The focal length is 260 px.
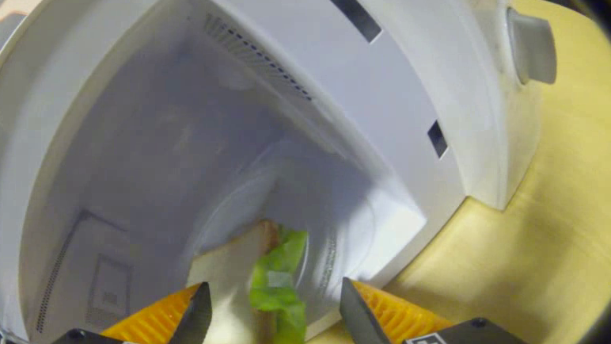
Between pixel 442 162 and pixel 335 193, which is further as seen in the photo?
pixel 335 193

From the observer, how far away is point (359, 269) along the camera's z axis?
0.533 ft

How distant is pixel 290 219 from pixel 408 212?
0.102 m

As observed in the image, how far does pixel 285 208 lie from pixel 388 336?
0.530ft

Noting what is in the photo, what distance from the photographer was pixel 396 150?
120mm

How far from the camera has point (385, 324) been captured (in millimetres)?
90

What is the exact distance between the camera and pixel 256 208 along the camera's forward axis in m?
0.251

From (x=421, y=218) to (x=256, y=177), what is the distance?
7.07 inches

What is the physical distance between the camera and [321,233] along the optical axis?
0.637 ft

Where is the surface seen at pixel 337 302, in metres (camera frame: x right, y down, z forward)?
(0.026, 0.104, 0.158)

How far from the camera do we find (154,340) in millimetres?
65

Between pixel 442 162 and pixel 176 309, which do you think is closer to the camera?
pixel 176 309

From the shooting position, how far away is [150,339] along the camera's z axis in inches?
2.55

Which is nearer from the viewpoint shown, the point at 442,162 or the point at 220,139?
the point at 442,162

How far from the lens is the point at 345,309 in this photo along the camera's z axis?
5.15 inches

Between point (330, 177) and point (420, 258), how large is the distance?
109 millimetres

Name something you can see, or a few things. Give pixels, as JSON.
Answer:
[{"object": "sandwich", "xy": [257, 293]}]

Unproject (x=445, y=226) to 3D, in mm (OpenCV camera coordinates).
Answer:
(119, 49, 185)
